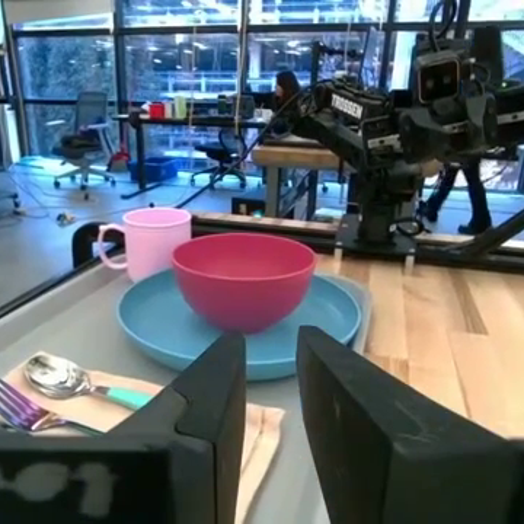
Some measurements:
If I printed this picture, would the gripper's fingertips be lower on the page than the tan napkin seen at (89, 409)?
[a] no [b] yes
[a] no

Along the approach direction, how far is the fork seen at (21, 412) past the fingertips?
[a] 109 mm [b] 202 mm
[b] 202 mm

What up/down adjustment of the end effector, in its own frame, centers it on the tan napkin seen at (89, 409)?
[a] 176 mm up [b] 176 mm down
[b] 176 mm down

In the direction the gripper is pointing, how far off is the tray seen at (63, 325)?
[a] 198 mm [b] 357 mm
[b] 357 mm

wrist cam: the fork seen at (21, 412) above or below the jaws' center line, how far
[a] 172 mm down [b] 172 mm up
[a] 172 mm down

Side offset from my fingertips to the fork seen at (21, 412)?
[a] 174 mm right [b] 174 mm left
[b] 174 mm left

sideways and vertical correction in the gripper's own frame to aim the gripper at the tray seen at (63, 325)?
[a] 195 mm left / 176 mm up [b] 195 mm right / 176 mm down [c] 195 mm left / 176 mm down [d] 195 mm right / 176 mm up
[c] 195 mm left / 176 mm down

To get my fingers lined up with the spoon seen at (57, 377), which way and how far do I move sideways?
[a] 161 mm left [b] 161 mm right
[a] 161 mm left

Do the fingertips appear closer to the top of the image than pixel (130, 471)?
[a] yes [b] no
[a] yes

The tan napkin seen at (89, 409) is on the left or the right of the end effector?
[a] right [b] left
[b] left

